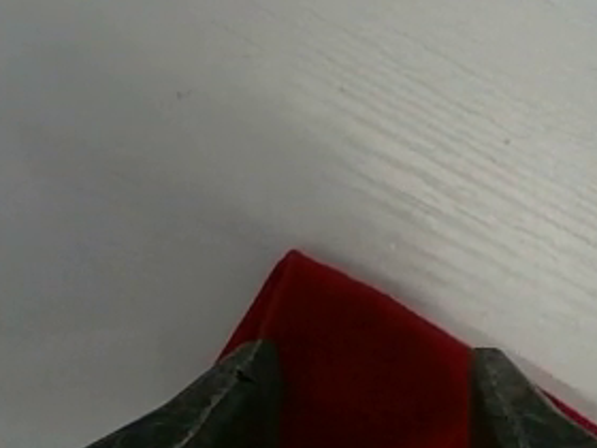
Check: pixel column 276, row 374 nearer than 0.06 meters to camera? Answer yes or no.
No
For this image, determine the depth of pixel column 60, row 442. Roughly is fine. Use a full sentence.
The range from the camera to pixel column 60, row 442 is 0.17 meters.
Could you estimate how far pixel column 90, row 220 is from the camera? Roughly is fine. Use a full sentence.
The photo places pixel column 90, row 220 at a depth of 0.16 meters.
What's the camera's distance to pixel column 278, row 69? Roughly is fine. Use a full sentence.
By my estimate, pixel column 278, row 69 is 0.16 meters from the camera.
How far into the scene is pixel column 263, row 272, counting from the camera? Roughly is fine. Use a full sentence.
The camera sees pixel column 263, row 272 at a depth of 0.16 meters.
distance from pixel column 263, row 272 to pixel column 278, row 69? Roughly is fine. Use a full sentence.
The vector from pixel column 263, row 272 to pixel column 278, row 69 has a length of 0.04 meters.
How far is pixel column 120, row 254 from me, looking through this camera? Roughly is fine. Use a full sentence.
The distance from the camera to pixel column 120, row 254 comes out to 0.16 meters.
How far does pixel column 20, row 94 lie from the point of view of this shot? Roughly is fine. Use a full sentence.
Measured from the camera, pixel column 20, row 94 is 0.16 meters away.
